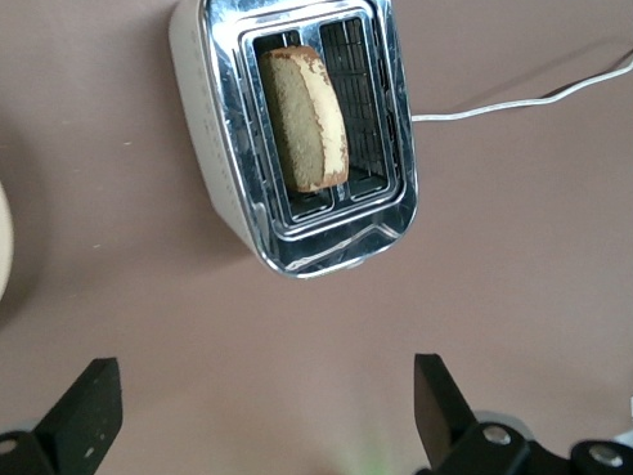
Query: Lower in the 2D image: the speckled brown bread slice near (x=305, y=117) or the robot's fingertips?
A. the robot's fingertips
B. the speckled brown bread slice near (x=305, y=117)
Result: A
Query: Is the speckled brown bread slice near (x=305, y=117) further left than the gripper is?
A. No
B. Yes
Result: A
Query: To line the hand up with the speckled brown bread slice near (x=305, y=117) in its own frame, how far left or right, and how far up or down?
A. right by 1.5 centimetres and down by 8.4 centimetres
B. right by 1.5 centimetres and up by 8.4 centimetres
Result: B
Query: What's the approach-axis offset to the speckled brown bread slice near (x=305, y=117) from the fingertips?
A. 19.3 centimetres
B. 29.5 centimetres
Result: A
